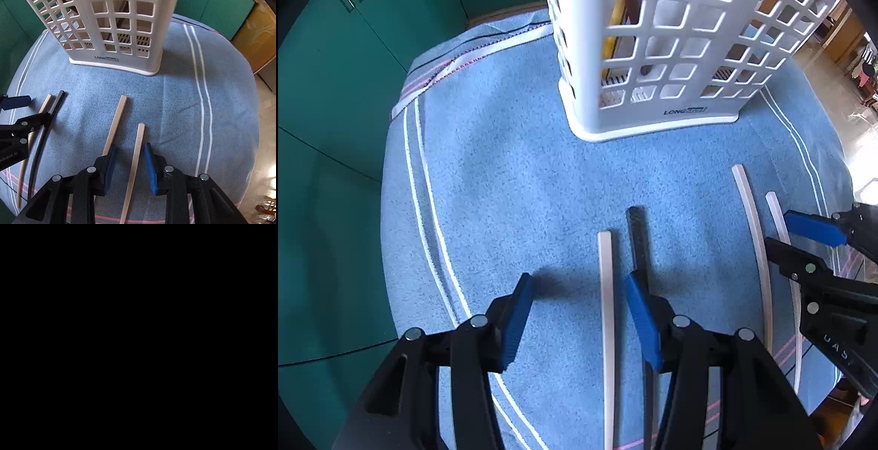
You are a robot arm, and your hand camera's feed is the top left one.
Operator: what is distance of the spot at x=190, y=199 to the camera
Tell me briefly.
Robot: Somewhere near 4.3 in.
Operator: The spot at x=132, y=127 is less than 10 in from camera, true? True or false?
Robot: True.
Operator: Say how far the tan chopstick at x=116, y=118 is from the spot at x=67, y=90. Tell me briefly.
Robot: Just about 3.2 in.
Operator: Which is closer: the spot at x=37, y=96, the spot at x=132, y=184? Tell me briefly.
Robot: I'd say the spot at x=132, y=184.
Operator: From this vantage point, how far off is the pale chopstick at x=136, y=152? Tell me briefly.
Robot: I'd estimate 4.9 in.
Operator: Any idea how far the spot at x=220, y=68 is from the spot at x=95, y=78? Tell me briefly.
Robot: I'd say 7.7 in.
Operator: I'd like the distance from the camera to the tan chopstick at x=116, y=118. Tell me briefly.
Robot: Roughly 5.2 in from the viewpoint.
